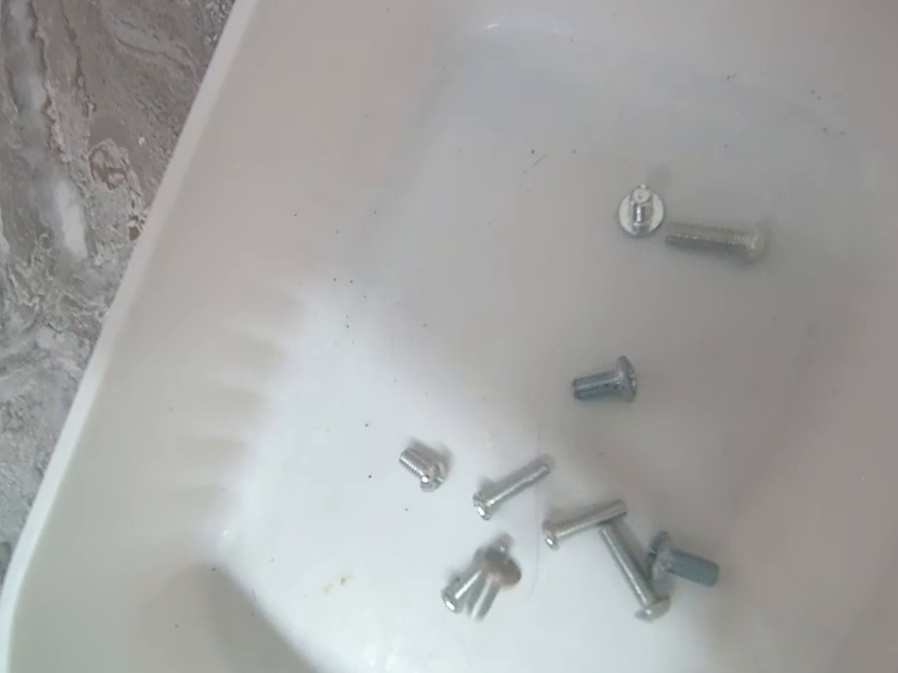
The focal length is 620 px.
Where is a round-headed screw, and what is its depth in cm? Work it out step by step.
Pixel: (564, 525)
Edge pixels: (544, 537), (621, 500)
Apparent size = √((621 − 544)² + (537 − 500)²) = 85 px
Real size ≈ 2.2 cm
Distance from the camera = focal length × real size / apparent size = 620 × 2.2 / 85 = 16.0 cm
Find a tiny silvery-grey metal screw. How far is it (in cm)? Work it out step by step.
Pixel: (495, 491)
Edge pixels: (476, 508), (546, 456)
Apparent size = √((546 − 476)² + (508 − 456)²) = 87 px
Real size ≈ 2.4 cm
Distance from the camera = focal length × real size / apparent size = 620 × 2.4 / 87 = 17.1 cm
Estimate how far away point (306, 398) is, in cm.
19.5
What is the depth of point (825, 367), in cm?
15.1
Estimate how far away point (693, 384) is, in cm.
16.1
